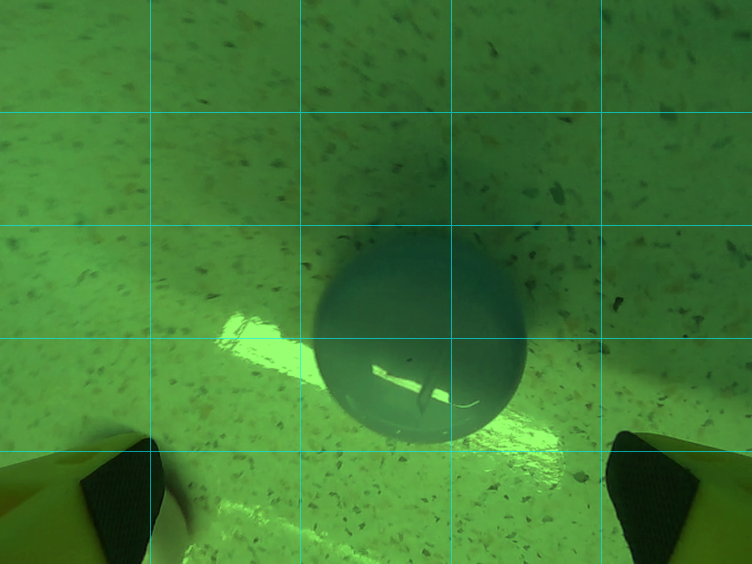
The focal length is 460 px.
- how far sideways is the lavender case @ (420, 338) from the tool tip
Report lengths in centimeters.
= right: 0.8
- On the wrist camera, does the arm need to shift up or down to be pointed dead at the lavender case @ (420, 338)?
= up
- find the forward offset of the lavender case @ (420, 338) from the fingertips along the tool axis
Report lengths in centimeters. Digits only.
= 1.6
